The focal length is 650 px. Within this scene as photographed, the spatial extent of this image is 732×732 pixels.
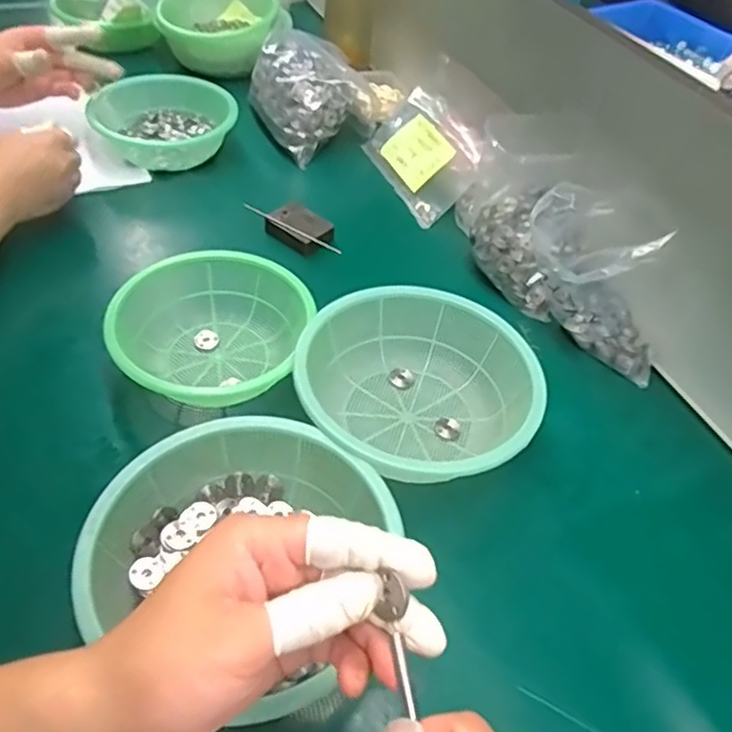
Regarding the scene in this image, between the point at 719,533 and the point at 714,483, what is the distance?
0.048 m

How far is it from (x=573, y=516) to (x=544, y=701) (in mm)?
138

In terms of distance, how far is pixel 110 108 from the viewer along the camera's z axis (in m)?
0.772

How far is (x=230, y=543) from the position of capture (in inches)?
10.65

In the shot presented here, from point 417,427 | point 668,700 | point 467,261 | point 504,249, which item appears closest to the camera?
point 668,700

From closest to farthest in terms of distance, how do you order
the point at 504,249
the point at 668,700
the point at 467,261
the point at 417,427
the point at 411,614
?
the point at 411,614, the point at 668,700, the point at 417,427, the point at 504,249, the point at 467,261

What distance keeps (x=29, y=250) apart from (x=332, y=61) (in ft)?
1.403

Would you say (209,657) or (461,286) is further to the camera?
(461,286)

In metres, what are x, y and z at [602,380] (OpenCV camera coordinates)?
(0.217, 0.014, 0.595)

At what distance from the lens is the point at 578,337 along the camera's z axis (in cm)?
60.9

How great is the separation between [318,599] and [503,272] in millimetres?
440

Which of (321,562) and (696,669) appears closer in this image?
(321,562)

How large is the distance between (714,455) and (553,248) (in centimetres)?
23.0

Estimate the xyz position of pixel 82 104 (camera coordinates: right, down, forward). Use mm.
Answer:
(-329, -303, 750)

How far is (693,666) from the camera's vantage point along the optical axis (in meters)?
0.424

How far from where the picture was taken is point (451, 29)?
768mm

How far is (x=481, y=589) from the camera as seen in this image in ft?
1.464

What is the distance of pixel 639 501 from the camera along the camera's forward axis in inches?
19.96

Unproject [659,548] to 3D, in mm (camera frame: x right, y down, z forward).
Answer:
(217, 135, 480)

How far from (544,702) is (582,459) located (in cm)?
19.6

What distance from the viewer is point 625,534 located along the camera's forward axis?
487 millimetres

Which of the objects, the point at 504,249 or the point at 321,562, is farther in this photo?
the point at 504,249

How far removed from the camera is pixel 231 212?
0.811 metres
